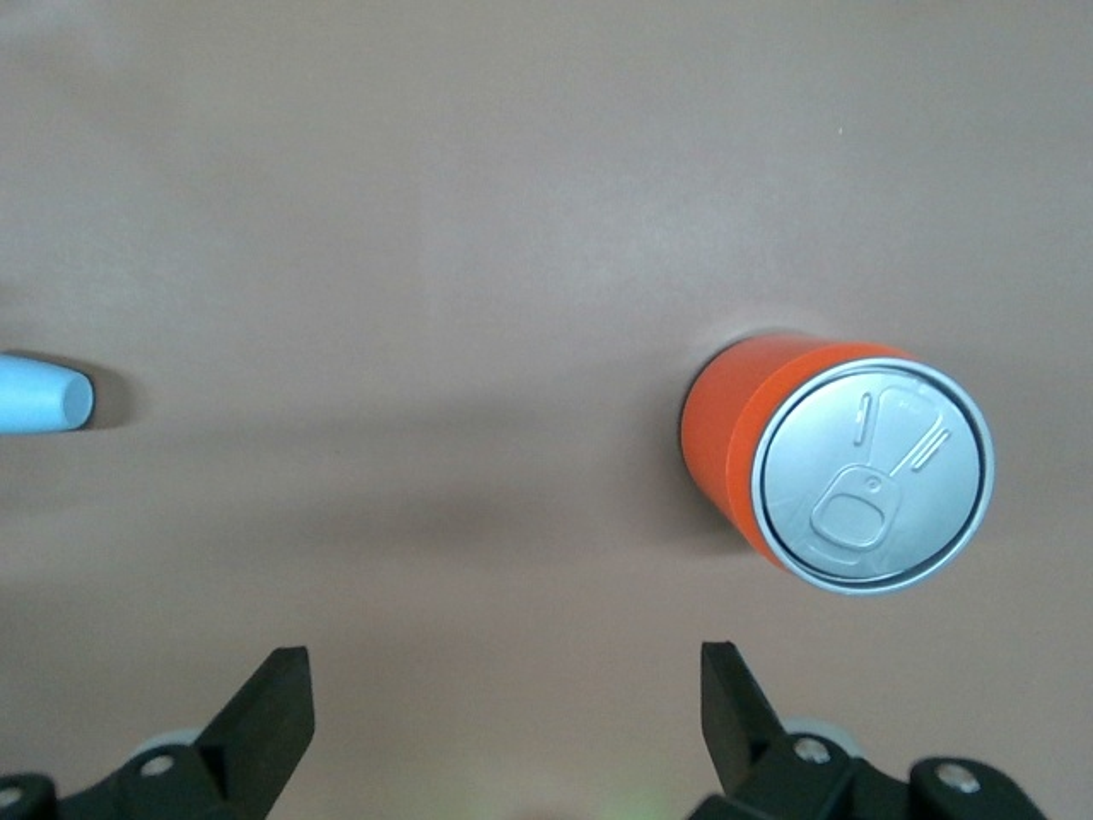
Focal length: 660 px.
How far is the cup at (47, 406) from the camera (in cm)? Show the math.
Real size ≈ 6.6 cm
Edges: (47, 361), (47, 433)
Size in the image = 433 - 361 = 72 px
Distance = focal length * real size / size in the image = 660 * 6.6 / 72 = 60.5 cm
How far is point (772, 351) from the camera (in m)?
0.527
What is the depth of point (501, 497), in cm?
65.6
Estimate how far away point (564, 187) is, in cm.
60.8
